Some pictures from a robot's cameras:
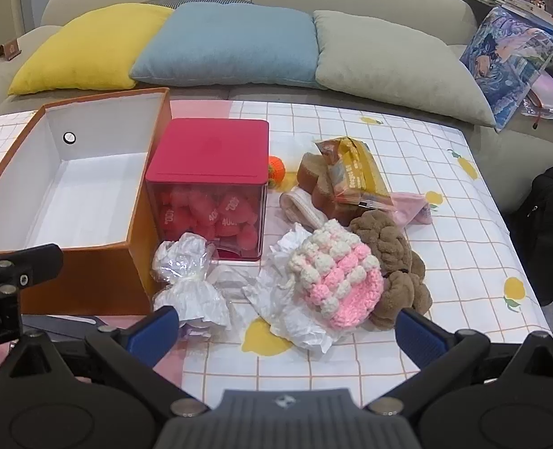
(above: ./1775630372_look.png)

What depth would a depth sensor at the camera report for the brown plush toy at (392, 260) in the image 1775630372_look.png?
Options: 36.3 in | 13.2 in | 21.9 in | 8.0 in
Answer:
13.2 in
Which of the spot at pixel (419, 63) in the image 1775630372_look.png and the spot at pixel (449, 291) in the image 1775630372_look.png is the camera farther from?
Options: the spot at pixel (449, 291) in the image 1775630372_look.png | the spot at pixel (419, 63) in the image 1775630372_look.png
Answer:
the spot at pixel (419, 63) in the image 1775630372_look.png
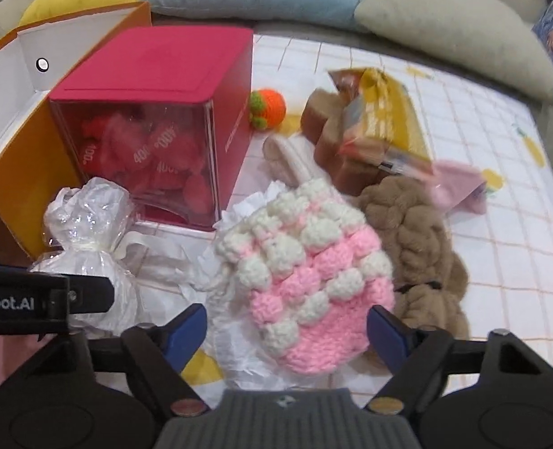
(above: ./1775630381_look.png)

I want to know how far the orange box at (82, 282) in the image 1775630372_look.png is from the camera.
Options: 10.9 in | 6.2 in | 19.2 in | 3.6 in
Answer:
10.9 in
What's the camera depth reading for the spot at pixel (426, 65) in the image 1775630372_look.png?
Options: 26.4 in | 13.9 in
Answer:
26.4 in
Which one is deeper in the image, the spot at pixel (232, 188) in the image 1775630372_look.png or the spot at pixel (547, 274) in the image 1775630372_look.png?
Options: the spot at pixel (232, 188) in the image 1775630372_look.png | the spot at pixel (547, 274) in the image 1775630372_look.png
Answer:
the spot at pixel (547, 274) in the image 1775630372_look.png
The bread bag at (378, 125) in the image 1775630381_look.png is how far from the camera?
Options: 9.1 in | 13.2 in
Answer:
9.1 in
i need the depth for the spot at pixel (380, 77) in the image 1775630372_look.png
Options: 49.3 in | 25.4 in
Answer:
25.4 in
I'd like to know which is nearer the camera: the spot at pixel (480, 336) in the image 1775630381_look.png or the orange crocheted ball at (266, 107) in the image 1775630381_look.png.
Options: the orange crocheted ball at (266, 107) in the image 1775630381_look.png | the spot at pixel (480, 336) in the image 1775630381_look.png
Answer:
the spot at pixel (480, 336) in the image 1775630381_look.png
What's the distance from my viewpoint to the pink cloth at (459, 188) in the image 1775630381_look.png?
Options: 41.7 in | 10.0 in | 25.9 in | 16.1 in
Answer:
10.0 in
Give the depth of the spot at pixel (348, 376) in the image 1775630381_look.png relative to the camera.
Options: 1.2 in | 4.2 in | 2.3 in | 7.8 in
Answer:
7.8 in
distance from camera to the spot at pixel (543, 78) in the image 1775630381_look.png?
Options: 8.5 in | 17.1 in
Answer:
17.1 in
